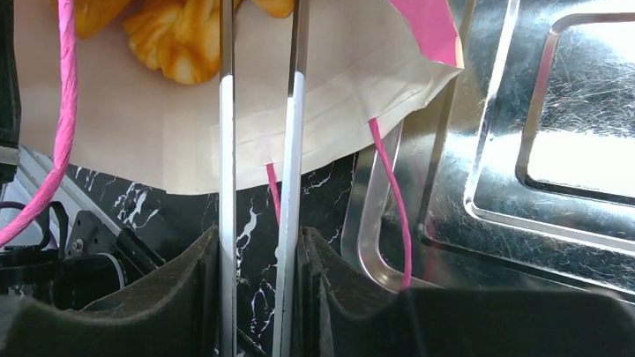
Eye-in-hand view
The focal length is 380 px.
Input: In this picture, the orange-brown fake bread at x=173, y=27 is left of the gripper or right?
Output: left
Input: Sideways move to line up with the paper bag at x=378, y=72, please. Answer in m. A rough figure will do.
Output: 0.07 to the right
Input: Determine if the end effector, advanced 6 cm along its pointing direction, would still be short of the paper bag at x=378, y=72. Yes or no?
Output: Yes
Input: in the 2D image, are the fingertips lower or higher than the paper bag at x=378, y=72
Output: Lower
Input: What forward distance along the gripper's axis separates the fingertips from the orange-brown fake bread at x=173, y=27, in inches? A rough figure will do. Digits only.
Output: 6
